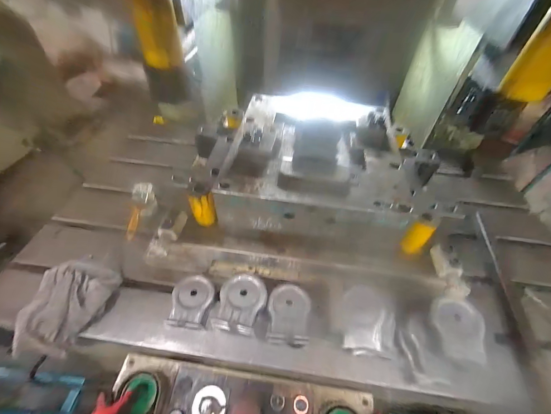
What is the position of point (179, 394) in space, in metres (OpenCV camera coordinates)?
(-0.203, 0.394, 0.547)

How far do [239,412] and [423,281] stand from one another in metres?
0.463

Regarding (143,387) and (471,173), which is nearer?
(143,387)

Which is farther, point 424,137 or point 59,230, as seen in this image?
point 424,137

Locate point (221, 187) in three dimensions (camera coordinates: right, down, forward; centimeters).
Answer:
(-10.4, -3.7, 49.7)

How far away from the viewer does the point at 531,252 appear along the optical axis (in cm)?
68.4

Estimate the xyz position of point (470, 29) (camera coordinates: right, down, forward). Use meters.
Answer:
(0.642, -0.583, 0.854)

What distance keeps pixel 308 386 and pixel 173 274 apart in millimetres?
400

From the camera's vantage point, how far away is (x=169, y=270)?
646mm

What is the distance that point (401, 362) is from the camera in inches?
21.16

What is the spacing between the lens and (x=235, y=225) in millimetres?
551

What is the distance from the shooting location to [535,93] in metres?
0.322

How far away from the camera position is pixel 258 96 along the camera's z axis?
74.2 centimetres

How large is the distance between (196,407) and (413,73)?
1.464 m

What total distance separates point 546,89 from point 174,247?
0.638m

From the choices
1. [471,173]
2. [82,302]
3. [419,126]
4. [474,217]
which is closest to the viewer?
[82,302]

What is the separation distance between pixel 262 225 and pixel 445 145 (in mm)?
886

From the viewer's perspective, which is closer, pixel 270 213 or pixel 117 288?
pixel 270 213

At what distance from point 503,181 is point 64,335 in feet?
4.456

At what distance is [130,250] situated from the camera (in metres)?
0.644

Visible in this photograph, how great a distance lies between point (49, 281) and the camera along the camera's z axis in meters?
0.580

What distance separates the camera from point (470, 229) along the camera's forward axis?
0.793m

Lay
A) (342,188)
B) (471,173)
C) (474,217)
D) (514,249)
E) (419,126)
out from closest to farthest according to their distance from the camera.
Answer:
1. (342,188)
2. (514,249)
3. (474,217)
4. (471,173)
5. (419,126)
